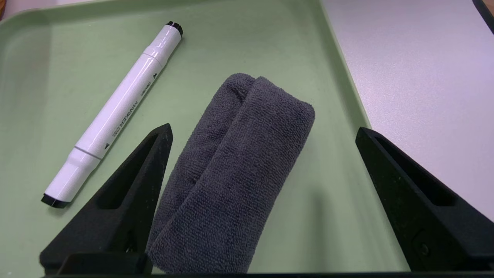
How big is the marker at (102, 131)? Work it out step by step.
Real size ≈ 15.3 cm
Edge pixels: (50, 205), (180, 25)
Size in pixels = sqrt((180 - 50)^2 + (205 - 25)^2) = 222 px
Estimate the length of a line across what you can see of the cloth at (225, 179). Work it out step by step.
Real size ≈ 5.7 cm
Edge pixels: (178, 158), (274, 202)
Size in pixels = sqrt((274 - 178)^2 + (202 - 158)^2) = 106 px
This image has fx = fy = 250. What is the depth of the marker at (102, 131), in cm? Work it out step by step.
Depth = focal length * real size / size in pixels = 250 * 15.3 / 222 = 17.2 cm
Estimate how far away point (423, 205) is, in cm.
7.7
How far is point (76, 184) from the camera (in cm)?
15.5
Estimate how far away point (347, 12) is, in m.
0.21
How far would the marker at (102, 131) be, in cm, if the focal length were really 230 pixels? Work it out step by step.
Depth = focal length * real size / size in pixels = 230 * 15.3 / 222 = 15.9 cm
